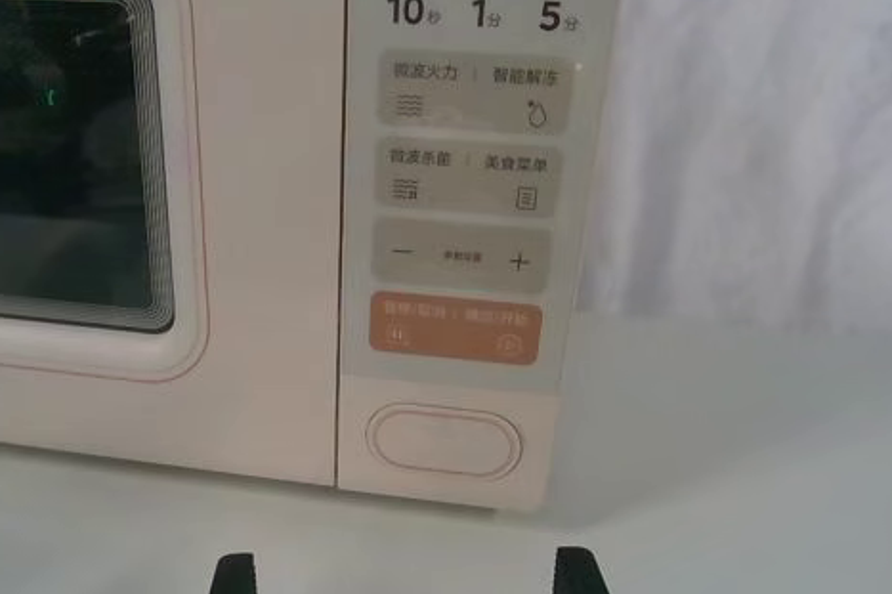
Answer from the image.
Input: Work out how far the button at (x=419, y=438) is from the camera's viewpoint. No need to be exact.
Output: 0.28 m
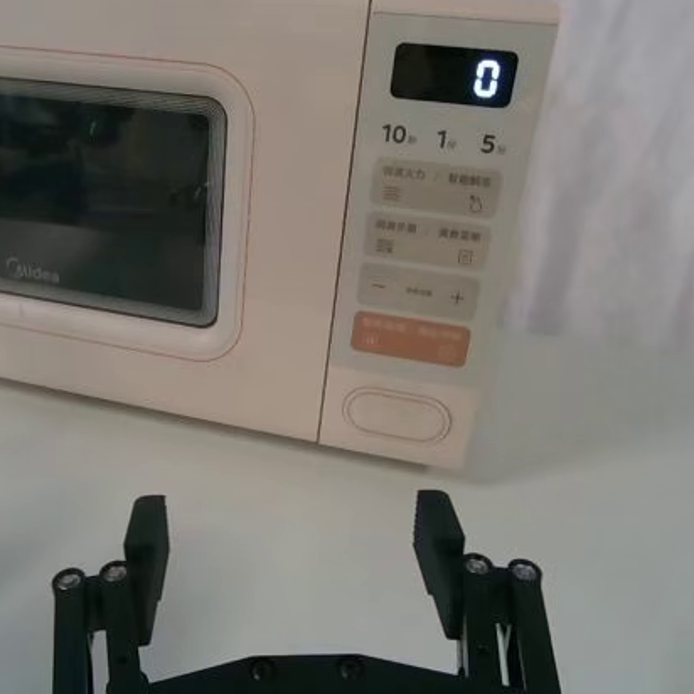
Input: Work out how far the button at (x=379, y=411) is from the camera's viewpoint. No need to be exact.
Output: 0.36 m
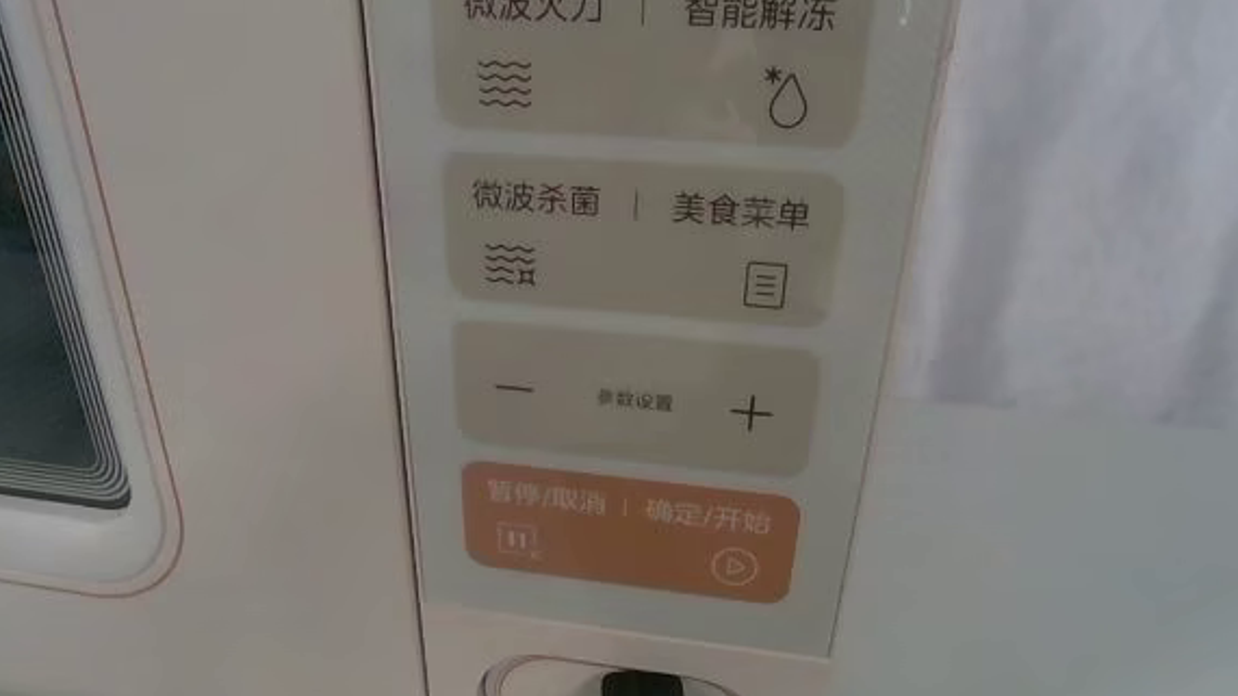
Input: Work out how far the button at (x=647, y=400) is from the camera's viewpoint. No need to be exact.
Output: 0.14 m
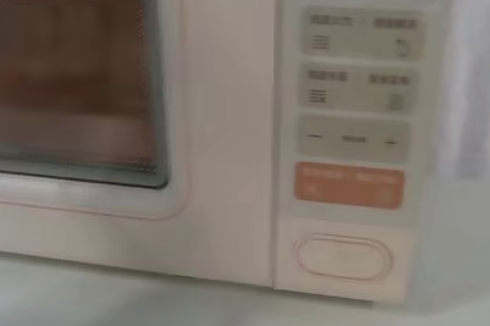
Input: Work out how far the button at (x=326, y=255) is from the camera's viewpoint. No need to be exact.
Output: 0.28 m
